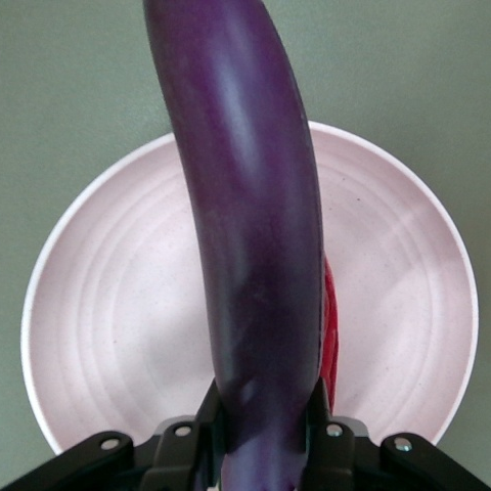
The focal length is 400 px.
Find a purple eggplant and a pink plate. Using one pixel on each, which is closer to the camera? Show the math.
Purple eggplant: at (222, 63), depth: about 9.1 cm
Pink plate: at (116, 350), depth: about 18.4 cm
Compare the depths: 9.1 < 18.4
Closer to the camera: purple eggplant
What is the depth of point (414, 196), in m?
0.17
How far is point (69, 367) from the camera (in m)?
0.17
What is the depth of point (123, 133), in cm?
17.3
